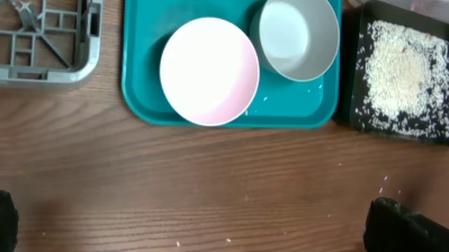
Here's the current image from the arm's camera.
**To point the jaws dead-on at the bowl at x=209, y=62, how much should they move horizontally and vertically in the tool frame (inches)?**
Right: 0.8 inches / down: 3.8 inches.

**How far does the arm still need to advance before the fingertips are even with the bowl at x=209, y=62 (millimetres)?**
~327 millimetres.

